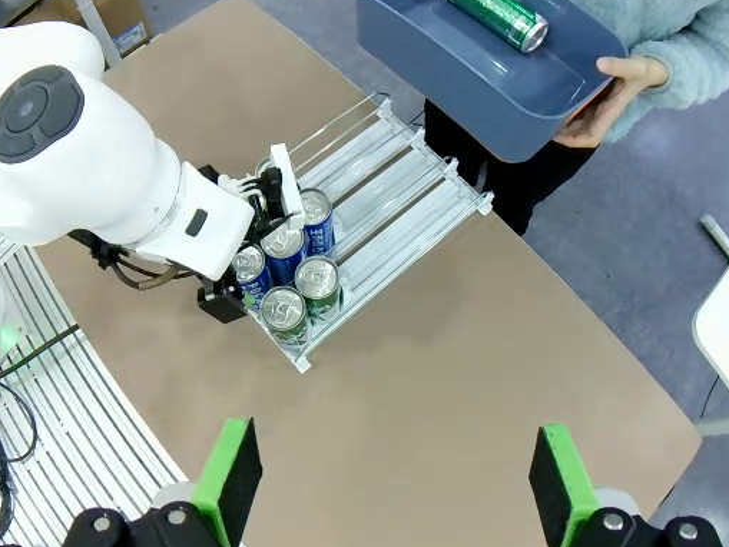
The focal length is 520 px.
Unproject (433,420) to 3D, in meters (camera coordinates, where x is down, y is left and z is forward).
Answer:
(0.198, -0.092, 0.675)

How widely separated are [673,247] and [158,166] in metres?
1.967

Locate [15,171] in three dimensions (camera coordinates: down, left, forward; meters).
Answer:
(-0.061, 0.203, 0.248)

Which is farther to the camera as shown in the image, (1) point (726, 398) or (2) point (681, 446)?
(1) point (726, 398)

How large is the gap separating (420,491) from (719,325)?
1.898 ft

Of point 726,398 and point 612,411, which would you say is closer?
point 612,411

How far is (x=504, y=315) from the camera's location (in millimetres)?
723

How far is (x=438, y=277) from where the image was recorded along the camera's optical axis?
2.427 feet

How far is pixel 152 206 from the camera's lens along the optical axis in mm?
341

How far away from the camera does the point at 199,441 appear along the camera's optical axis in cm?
65.9

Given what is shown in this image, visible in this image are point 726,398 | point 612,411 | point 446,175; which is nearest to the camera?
point 612,411

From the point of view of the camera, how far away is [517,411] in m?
0.680

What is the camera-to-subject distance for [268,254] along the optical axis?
59.8 centimetres

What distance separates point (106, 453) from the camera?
767 mm

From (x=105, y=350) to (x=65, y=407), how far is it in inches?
8.33

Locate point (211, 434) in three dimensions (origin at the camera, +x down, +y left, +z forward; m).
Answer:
(0.218, 0.211, 0.662)

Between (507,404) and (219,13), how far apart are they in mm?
878

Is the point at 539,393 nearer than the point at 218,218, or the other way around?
the point at 218,218

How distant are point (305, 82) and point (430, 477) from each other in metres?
0.663

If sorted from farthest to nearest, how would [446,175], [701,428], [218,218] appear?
[701,428] → [446,175] → [218,218]

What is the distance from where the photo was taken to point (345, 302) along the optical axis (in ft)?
2.357

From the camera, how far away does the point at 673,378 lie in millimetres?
1606

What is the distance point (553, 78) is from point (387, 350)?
43.5 cm
